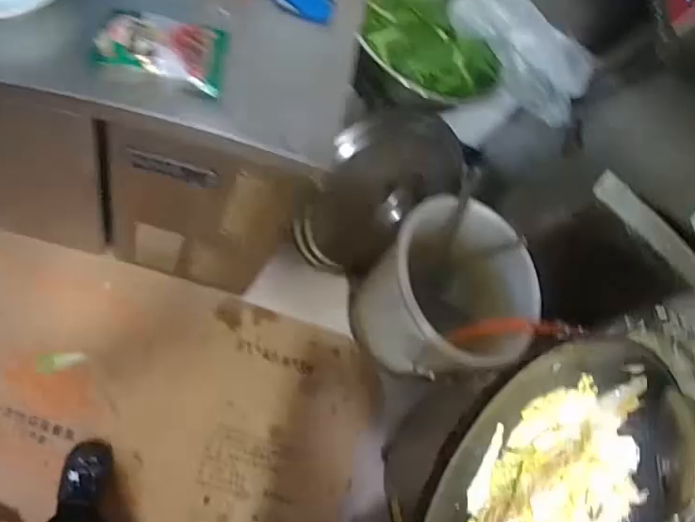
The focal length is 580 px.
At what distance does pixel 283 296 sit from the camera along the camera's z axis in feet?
5.20

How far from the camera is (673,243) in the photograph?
124.2cm

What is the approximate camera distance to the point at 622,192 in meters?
1.21

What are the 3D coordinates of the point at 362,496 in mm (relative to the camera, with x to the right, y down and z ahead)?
(57, 607, 1445)

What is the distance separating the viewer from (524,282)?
1.39 m

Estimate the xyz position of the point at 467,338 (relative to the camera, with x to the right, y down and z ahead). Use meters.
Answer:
(0.288, 0.170, 1.354)

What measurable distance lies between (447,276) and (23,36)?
40.25 inches

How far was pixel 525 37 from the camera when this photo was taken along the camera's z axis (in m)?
1.22

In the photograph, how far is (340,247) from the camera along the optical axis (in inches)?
60.96

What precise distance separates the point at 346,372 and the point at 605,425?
3.314 feet

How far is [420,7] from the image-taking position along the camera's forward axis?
1347 millimetres

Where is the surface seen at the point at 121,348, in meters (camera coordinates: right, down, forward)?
(-0.564, 0.214, 1.363)

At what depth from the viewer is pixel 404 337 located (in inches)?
52.03

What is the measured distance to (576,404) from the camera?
557 mm
